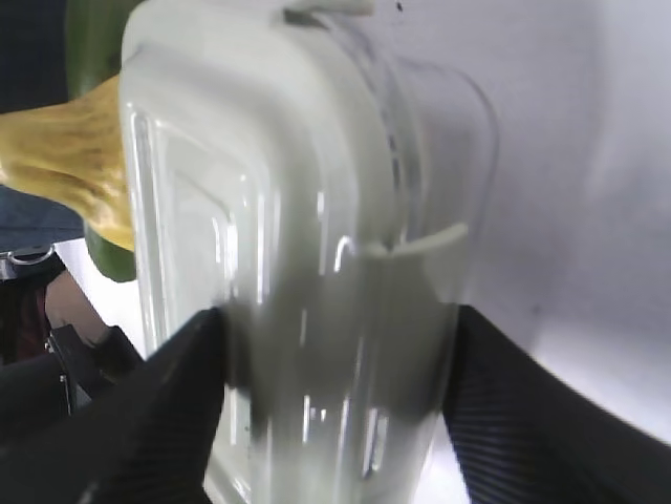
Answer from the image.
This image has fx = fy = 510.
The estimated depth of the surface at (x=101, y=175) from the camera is 7 inches.
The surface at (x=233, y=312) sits 4 inches from the camera.
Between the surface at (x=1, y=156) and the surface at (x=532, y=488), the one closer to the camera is the surface at (x=532, y=488).
